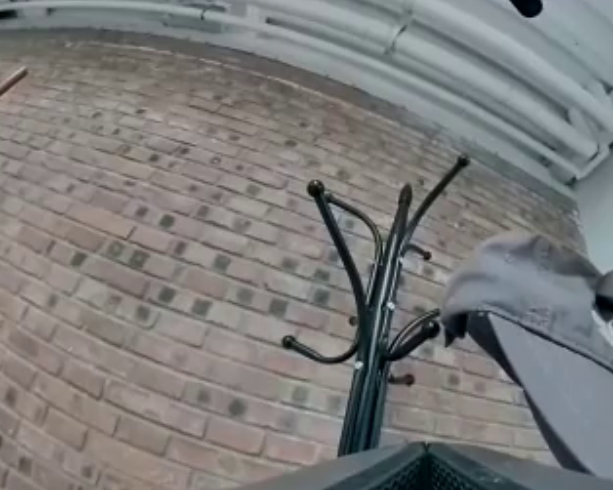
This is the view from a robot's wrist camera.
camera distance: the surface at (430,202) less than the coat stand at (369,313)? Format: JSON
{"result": false}

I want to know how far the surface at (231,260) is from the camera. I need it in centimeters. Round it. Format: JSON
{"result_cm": 76}

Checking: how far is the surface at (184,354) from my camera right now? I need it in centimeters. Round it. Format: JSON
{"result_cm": 63}

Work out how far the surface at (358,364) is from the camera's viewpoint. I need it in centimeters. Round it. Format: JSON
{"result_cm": 36}

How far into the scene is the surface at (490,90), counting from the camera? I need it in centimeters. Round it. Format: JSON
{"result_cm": 98}

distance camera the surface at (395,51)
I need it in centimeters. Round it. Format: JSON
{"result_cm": 108}

